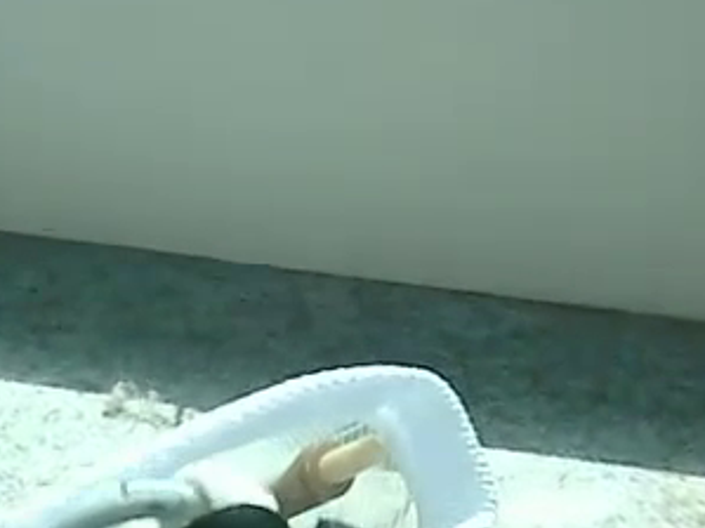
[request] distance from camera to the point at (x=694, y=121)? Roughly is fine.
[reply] Roughly 47 centimetres.
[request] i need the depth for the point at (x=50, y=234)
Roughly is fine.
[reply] The point at (x=50, y=234) sits about 52 centimetres away.
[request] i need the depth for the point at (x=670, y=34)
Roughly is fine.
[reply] Depth: 45 centimetres.
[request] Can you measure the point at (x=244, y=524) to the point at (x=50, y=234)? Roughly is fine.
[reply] I get 42 centimetres.
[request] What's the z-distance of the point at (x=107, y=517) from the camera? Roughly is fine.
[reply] I'd say 14 centimetres.
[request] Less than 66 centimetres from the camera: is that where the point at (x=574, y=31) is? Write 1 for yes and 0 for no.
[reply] 1
